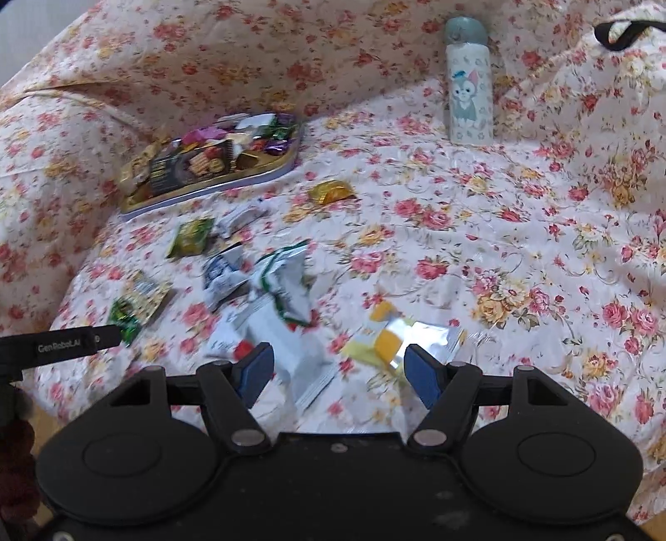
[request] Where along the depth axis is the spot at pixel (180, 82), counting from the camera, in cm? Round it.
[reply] about 41 cm
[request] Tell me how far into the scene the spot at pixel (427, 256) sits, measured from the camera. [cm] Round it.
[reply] about 27 cm
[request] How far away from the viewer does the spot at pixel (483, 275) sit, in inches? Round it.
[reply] about 10 in
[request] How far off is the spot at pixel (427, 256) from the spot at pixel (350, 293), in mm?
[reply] about 77 mm
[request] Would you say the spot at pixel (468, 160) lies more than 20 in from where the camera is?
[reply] no
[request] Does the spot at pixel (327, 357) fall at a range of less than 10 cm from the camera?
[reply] no
